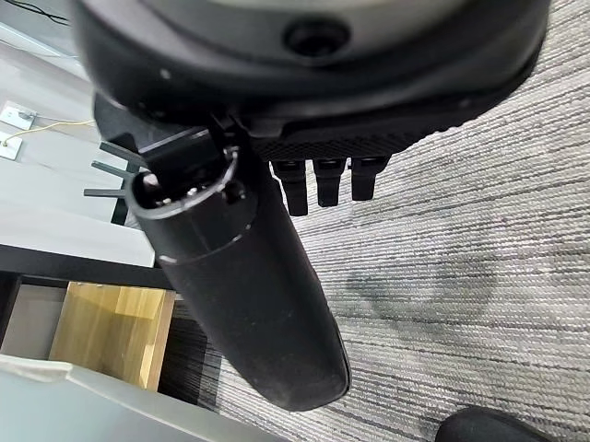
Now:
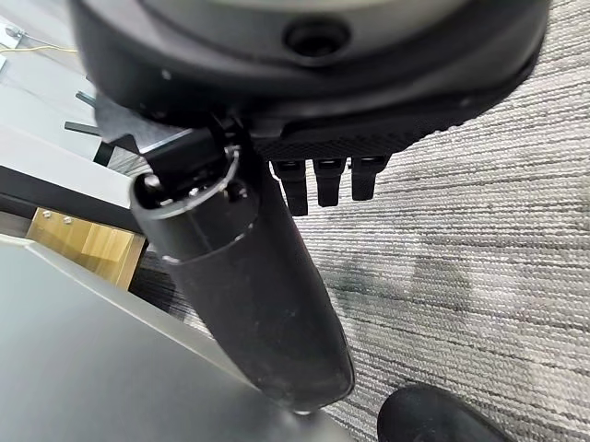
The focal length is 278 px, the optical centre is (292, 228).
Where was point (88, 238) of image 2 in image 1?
[120, 298]
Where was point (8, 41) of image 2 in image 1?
[22, 124]
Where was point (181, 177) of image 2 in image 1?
on the gripper
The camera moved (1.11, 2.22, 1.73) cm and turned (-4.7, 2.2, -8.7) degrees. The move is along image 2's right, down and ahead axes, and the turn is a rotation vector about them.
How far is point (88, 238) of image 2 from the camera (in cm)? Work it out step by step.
Match in image 1: (120, 298)
Lens distortion: small
With the camera's turn undone = (120, 298) rotated by (4.7, -2.2, 8.7) degrees = (100, 248)
Disparity in x = 100 − 88 = 12 px
Pixels from centre = 100 − 292 = -192 px
Depth = (focal length × move right − pixels from centre × move ahead) / disparity = (278 × 1.11 − (-192) × 1.73) / 12 = (308.58 − (-332.16)) / 12 = 640.74 / 12 = 53.4 cm
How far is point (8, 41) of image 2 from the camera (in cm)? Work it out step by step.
Match in image 1: (22, 124)
Lens distortion: too large to triangulate
Estimated depth ≈ 90.5 cm
